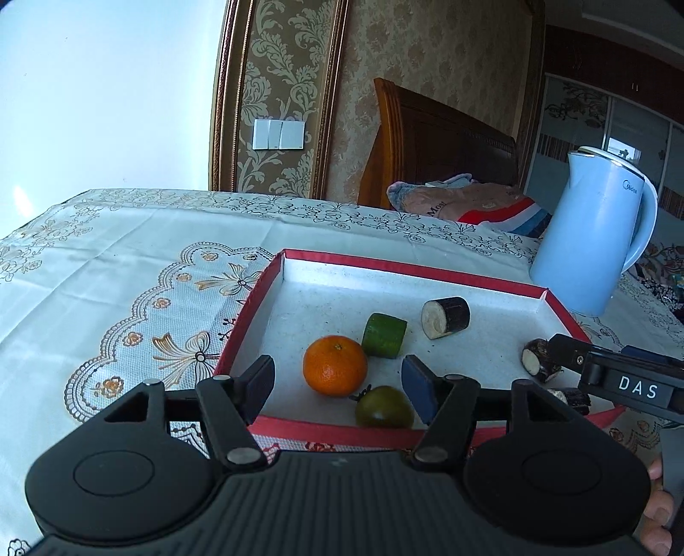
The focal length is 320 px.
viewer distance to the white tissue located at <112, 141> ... can't see any white tissue
white switch panel pixel ... <278, 134>
cream floral tablecloth visible ... true
camera-to-point at <367, 91> distance ... 1070 mm
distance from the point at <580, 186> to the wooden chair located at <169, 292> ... no wooden chair in this image
the point at <246, 69> observed depth ... 695 mm
